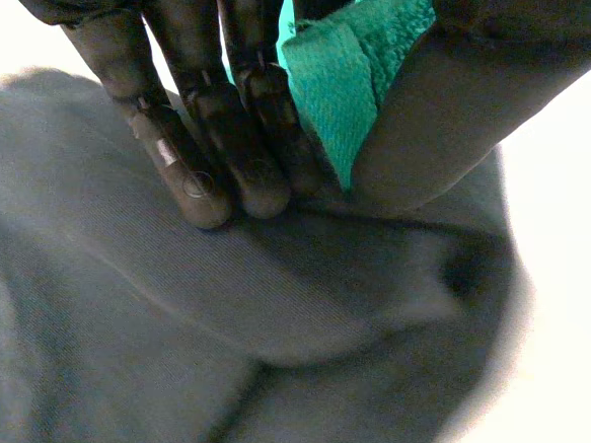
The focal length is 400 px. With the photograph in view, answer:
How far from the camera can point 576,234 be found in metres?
0.156

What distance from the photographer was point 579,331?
14.2 centimetres

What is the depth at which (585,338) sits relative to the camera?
141 mm

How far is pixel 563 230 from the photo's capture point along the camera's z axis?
0.520ft

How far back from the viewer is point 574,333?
14.3 cm

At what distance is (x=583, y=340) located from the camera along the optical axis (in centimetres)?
14.1
